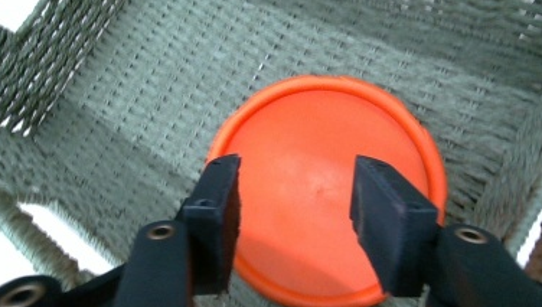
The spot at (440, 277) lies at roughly 66mm from the camera.
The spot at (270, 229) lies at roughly 214mm from the camera.
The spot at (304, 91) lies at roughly 230mm from the camera.
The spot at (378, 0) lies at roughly 245mm from the camera.
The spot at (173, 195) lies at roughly 259mm from the camera.
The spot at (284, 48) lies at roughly 265mm from the camera.
